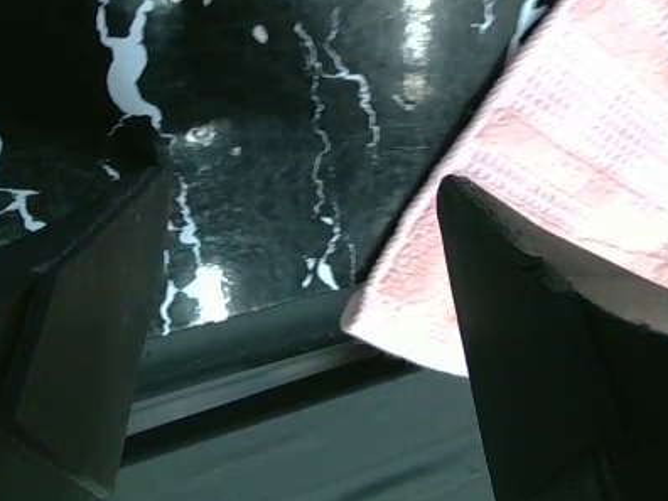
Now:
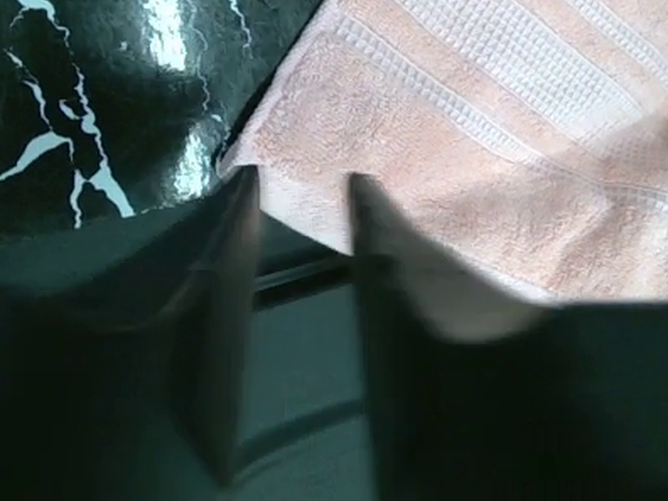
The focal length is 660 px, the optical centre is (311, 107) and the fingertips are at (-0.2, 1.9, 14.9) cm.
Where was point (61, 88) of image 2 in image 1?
[161, 199]
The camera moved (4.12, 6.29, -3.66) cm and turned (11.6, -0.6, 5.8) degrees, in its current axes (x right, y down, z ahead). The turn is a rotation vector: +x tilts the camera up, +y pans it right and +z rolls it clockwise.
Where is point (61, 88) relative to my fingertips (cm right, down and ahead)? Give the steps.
Same point in image 1: (161, 199)
Lens distortion: small
With the camera's turn undone = (161, 199) rotated by (-11.6, 0.6, -5.8) degrees = (178, 356)
Disparity in y = 356 - 88 = 268 px
Pixels from centre = 356 - 107 = 249 px
Depth = (focal length * move down - pixels from centre * move ahead) / disparity = (660 * 6.29 - 249 * (-3.66)) / 268 = (4151.4 - (-911.34)) / 268 = 5062.74 / 268 = 18.9 cm
Right of the camera = (x - centre x) * depth / focal length = (61 - 311) * 18.9 / 660 = -7.2 cm
Down from the camera = (y - centre y) * depth / focal length = (88 - 107) * 18.9 / 660 = -0.5 cm
From the fingertips = (right, down, depth) - fingertips = (-7.2, -0.5, 18.9) - (-0.2, 1.9, 14.9) = (-7.0, -2.4, 4.0) cm
Between the fingers? no
